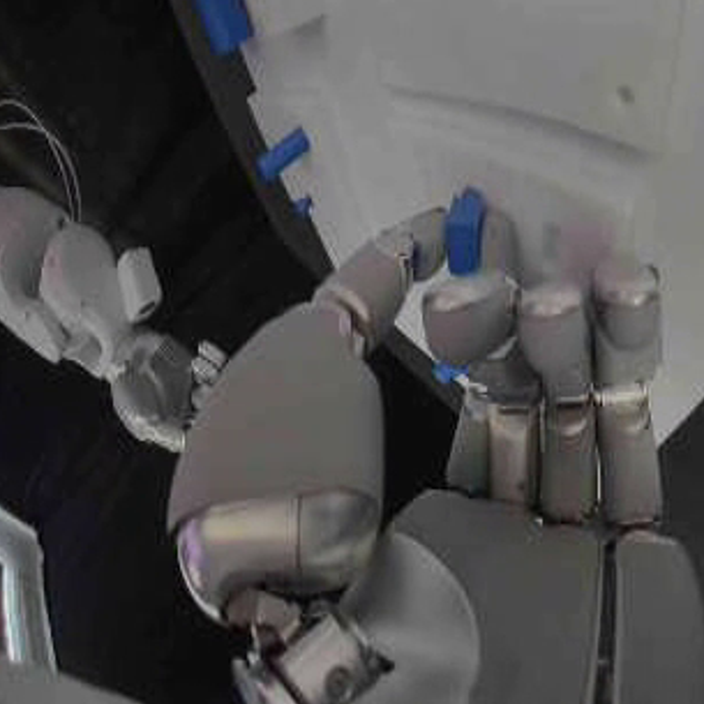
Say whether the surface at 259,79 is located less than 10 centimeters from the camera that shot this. no
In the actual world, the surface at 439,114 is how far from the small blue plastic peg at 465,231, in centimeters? about 4.3 centimeters
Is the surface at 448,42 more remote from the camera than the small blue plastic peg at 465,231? no
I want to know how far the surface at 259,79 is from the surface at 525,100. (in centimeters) about 26.1 centimeters
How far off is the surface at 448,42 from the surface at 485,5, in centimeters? about 1.8 centimeters
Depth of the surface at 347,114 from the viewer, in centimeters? about 16.2 centimeters
